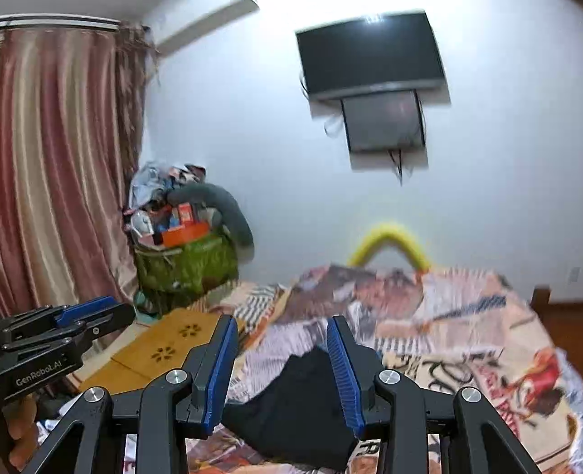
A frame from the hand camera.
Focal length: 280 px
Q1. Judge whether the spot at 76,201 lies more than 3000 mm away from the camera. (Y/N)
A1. N.

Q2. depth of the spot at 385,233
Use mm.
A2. 1481 mm.

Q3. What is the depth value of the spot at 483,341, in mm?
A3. Approximately 503 mm.

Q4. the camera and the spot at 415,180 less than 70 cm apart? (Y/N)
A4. N.

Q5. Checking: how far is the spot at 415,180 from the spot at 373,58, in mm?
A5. About 671 mm, straight-line.

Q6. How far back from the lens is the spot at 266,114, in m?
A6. Somewhere near 1.564 m.

